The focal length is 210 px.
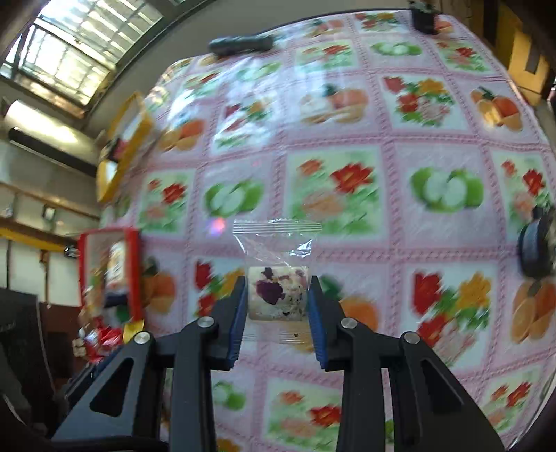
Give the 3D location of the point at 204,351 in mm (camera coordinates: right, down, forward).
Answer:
(-25, 44, 64)

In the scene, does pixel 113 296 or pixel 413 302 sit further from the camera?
pixel 113 296

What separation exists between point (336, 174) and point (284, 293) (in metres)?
0.153

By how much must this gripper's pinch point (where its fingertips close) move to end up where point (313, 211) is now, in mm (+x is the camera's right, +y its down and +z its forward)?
(38, -54, 89)

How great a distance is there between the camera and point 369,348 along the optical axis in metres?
0.062

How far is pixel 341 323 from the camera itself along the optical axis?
0.251 ft

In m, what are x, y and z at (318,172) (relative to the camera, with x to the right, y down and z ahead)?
(0.047, -0.062, 0.225)

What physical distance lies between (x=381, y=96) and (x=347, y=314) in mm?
261

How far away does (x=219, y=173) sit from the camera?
283 millimetres

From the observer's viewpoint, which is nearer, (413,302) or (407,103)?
(413,302)

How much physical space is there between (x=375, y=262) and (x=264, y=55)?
1.377 ft

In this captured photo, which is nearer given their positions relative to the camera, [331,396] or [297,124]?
[331,396]

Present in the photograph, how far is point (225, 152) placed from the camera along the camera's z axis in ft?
0.947

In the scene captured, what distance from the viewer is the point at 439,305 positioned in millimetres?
146

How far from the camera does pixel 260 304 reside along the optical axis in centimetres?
11.1

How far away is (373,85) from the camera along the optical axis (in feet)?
0.715

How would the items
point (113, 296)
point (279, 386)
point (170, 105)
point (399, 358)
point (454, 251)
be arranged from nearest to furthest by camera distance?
point (399, 358) < point (454, 251) < point (279, 386) < point (113, 296) < point (170, 105)

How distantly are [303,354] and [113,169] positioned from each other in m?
0.549

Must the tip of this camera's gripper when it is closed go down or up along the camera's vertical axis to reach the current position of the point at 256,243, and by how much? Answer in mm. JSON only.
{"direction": "up", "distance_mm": 28}

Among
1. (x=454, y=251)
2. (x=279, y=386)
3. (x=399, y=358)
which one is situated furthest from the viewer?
(x=279, y=386)

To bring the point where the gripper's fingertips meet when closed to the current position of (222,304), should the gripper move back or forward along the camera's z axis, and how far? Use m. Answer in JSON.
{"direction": "back", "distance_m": 0.036}

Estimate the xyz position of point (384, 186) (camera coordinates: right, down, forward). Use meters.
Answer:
(0.110, -0.043, 0.193)

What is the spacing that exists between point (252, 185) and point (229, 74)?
0.266 m

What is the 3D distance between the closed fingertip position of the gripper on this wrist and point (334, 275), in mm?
87

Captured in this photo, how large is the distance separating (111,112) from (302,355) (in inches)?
77.59

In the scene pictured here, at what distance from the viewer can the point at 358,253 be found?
0.191m

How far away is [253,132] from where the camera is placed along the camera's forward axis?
0.278m
